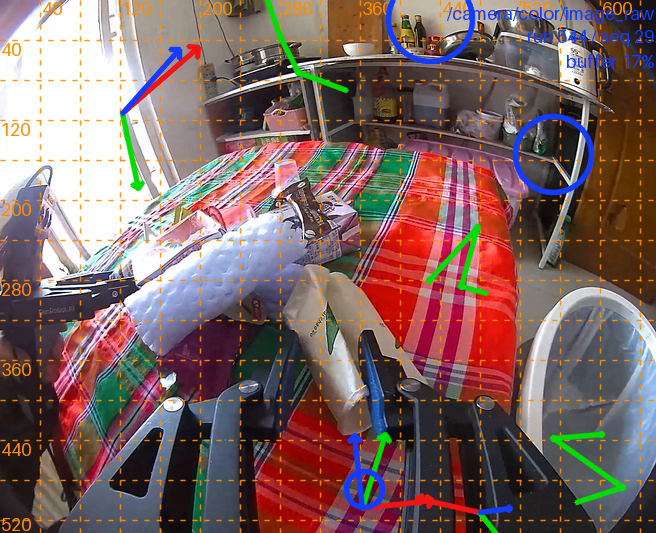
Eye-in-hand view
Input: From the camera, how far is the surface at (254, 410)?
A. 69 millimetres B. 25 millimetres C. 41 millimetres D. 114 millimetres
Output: A. 69 millimetres
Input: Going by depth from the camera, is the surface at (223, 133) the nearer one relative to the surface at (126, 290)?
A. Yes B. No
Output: B. No
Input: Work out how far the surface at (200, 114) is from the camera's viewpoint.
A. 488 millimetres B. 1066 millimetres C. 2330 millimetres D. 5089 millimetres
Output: B. 1066 millimetres
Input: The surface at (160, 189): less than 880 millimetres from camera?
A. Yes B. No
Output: B. No
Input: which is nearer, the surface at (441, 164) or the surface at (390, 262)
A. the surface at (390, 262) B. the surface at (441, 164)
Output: A. the surface at (390, 262)
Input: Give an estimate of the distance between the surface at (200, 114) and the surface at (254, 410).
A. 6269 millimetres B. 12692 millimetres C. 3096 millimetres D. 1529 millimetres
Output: D. 1529 millimetres
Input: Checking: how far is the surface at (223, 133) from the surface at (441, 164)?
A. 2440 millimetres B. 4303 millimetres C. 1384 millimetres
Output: C. 1384 millimetres
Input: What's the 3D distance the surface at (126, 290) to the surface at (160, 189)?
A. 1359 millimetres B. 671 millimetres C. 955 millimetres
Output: A. 1359 millimetres
